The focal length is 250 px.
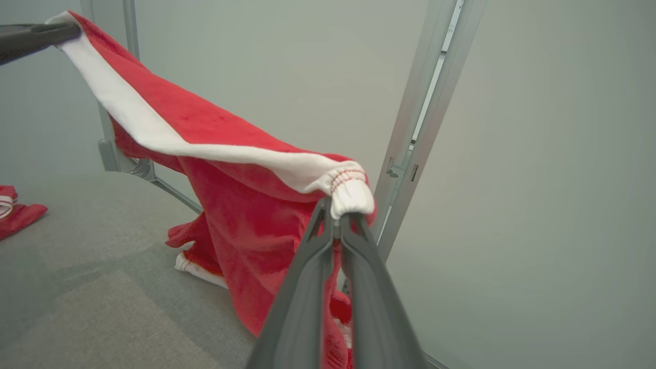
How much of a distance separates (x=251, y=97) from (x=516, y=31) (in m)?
0.526

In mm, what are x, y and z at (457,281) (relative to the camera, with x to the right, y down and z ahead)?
(251, 189, 485)

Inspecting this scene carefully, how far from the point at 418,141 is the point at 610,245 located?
315 millimetres

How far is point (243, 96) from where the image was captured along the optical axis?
0.626 m

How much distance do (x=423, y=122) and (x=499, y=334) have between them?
16.75 inches

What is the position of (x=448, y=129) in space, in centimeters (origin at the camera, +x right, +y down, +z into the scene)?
(20.0, -9.0, 41.9)

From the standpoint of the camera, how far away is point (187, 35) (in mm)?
667

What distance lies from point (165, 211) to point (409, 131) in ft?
1.463

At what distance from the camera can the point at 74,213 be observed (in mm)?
370

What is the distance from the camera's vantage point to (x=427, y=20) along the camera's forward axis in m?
0.384

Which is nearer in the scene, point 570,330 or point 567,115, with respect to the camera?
point 567,115

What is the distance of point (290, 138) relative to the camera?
593 mm

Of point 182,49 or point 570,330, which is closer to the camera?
point 570,330

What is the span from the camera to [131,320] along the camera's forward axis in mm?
253

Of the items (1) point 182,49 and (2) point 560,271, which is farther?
(1) point 182,49

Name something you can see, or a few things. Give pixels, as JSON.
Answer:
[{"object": "garment", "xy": [246, 226]}]

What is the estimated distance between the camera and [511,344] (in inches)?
18.31

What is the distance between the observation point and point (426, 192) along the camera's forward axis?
46.9 cm
